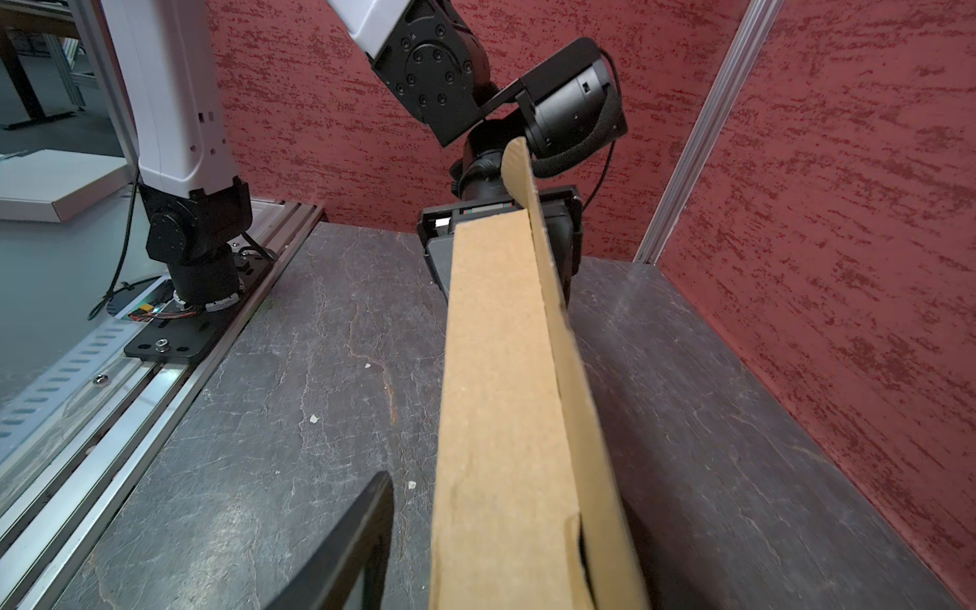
The scene depth at the paper box @ column 502, row 395 is 9.7 cm.
Centering the tool tip on the paper box @ column 502, row 395 calls for a sideways translation of 0.7 cm right.
To aim directly at the paper box @ column 502, row 395, the end effector must shift, in its own camera frame, up.
